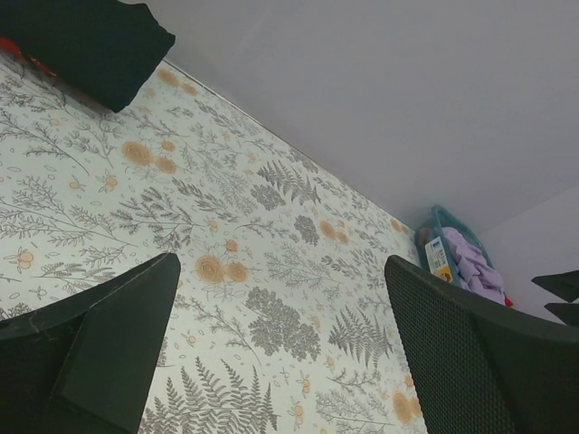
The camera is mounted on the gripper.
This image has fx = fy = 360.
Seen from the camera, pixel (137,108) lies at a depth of 0.51 meters.
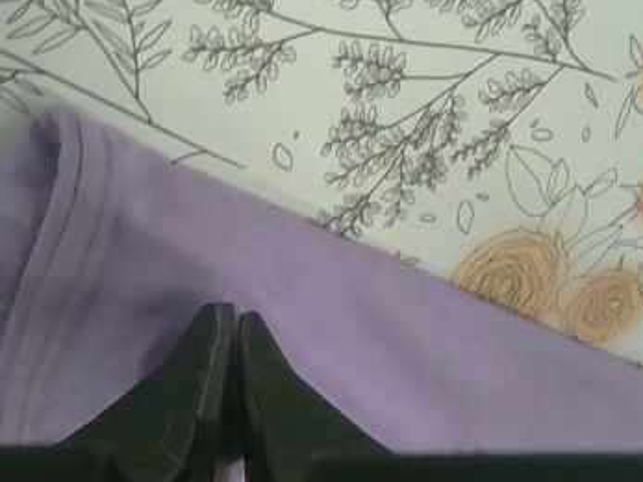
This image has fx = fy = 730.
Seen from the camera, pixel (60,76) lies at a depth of 0.14 meters.
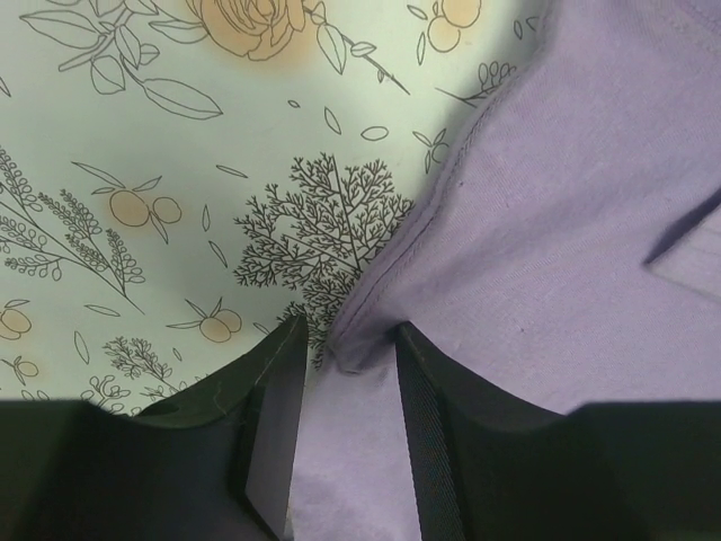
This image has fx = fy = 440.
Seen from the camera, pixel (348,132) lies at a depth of 0.12 meters.
